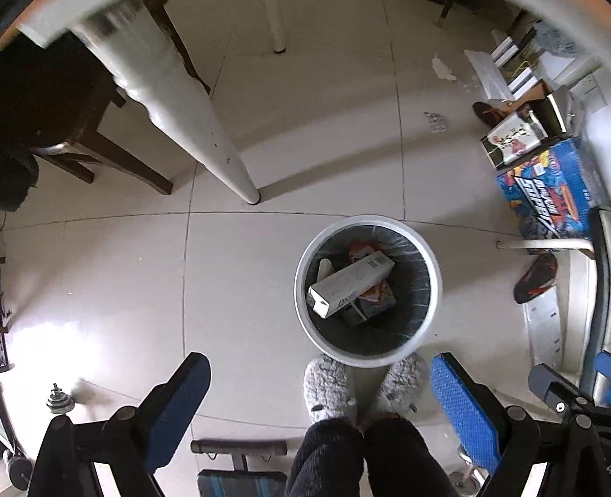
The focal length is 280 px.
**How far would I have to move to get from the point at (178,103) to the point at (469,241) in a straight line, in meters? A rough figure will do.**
0.77 meters

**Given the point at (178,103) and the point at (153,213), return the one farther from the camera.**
The point at (153,213)

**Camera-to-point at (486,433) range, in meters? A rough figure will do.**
0.06 meters

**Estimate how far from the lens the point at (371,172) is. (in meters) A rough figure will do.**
0.72 meters

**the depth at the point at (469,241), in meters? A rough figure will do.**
0.69 meters

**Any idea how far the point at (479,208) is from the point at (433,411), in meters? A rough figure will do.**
0.62 meters

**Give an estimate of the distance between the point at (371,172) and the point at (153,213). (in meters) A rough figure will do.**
0.65 meters

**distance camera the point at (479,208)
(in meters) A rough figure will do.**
0.70 meters

